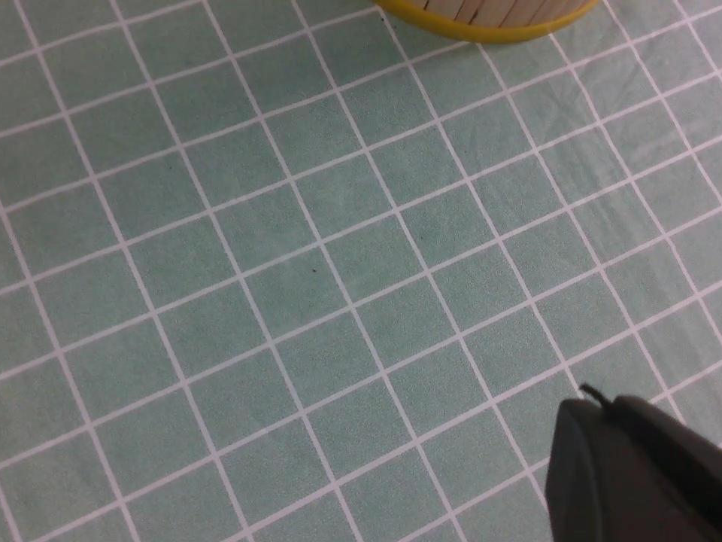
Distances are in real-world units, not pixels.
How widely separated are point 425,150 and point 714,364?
0.701 feet

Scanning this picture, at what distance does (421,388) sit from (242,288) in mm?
112

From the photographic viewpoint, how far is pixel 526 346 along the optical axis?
39.0 cm

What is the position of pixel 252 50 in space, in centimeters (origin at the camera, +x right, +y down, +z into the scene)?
(-6.4, -12.9, 40.0)

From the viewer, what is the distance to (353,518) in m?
0.346

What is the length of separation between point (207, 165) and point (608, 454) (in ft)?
1.039

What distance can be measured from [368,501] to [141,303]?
156 millimetres

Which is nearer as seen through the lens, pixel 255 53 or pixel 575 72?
pixel 255 53

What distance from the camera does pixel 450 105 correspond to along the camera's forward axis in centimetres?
41.8

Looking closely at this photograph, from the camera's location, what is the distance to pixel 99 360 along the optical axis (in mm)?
341

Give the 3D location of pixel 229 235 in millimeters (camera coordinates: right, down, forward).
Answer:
(-72, -20, 371)

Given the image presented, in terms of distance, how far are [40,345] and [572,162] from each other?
1.058 ft

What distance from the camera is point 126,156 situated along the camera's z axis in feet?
1.212

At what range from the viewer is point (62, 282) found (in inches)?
13.64

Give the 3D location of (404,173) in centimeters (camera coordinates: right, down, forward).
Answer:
(2.5, -5.7, 40.1)

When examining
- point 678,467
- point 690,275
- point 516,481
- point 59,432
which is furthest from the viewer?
point 690,275

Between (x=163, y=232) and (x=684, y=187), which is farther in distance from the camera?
(x=684, y=187)

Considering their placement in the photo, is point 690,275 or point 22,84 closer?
point 22,84

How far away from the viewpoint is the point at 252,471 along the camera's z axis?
13.47 inches

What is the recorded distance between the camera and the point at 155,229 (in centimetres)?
36.3

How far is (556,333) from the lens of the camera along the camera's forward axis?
396 mm

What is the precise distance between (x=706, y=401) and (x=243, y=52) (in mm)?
339

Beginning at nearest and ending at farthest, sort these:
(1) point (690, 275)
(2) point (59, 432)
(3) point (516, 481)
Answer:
(2) point (59, 432)
(3) point (516, 481)
(1) point (690, 275)
